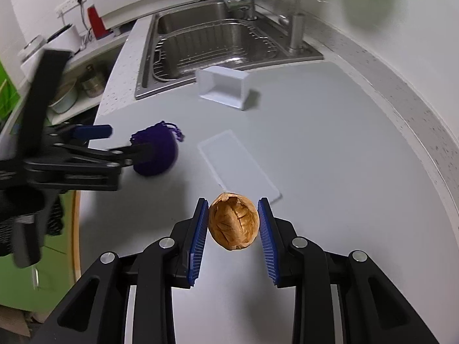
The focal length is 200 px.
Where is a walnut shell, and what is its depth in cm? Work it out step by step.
Pixel: (233, 221)
Edges: (232, 250), (235, 193)
Span in pixels = √((235 - 232)² + (250 - 193)²) = 57 px
Physical span ≈ 3.6 cm
Depth = focal length × physical span / span in pixels = 200 × 3.6 / 57 = 12.6 cm
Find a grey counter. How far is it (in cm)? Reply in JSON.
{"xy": [329, 147], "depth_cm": 23.9}
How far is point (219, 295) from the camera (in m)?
0.156
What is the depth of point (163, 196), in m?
0.218
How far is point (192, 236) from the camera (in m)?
0.080
